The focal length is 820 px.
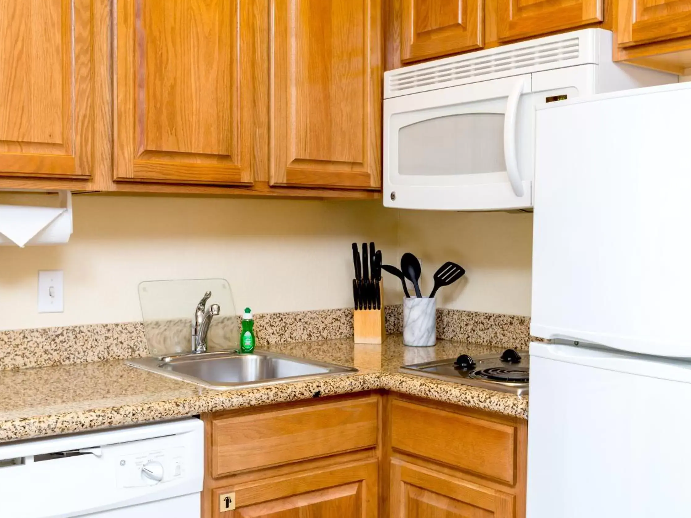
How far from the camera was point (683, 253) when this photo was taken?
4.68 ft

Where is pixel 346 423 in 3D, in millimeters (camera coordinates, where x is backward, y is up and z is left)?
(-2082, -418, -2)

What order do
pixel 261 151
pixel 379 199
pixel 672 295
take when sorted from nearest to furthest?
pixel 672 295
pixel 261 151
pixel 379 199

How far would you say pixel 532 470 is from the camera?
174 centimetres

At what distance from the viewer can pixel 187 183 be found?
2.12m

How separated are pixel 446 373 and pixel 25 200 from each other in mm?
1203

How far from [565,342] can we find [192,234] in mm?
1253

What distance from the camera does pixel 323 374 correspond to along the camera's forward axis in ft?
6.89

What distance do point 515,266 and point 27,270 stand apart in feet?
4.63

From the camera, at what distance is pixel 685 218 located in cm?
142

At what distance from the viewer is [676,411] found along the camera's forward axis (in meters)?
1.43

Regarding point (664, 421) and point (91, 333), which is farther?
point (91, 333)

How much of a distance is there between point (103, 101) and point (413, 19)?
954 mm

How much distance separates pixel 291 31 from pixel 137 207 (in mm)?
676

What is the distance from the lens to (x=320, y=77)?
2.34 meters

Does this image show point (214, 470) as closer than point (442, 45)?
Yes

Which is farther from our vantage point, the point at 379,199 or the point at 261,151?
the point at 379,199

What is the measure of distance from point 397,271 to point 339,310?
262 millimetres

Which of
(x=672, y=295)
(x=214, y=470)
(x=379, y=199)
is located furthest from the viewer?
(x=379, y=199)

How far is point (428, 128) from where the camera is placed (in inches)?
90.8

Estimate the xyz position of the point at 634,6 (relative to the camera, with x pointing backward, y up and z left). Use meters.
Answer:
(-1.83, 0.57, -0.65)

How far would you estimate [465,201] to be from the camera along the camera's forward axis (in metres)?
2.17

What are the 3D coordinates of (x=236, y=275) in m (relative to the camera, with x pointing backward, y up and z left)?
(-2.59, -0.05, 0.34)
